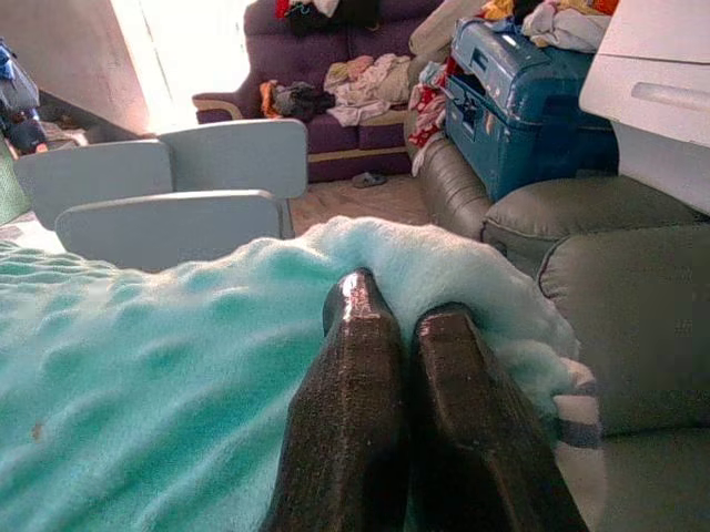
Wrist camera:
Quick check: how far is point (666,79) from point (257,469)?
a. 72 cm
b. 41 cm
a.
How far off is point (257,469) from whoever took this picture?
a. 14 cm
b. 9 cm
b.
how far point (80,458) from point (291,246)
a. 3 cm
b. 7 cm
b.
Find the real distance, not the image one, between point (482,313) and point (212,456).
a. 9 cm
b. 21 cm
c. 14 cm
d. 6 cm
d.
Which of the two, point (482,313) or point (291,246), is further from the camera?
a. point (291,246)
b. point (482,313)
a.
closer to camera: point (666,79) or point (80,458)?
a. point (80,458)
b. point (666,79)
a.
